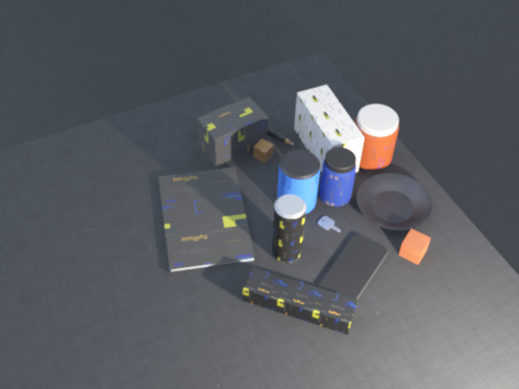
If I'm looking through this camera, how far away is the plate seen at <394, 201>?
~137 centimetres

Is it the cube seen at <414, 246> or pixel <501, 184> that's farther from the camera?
pixel <501, 184>

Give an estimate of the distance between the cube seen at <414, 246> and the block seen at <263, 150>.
~36 centimetres

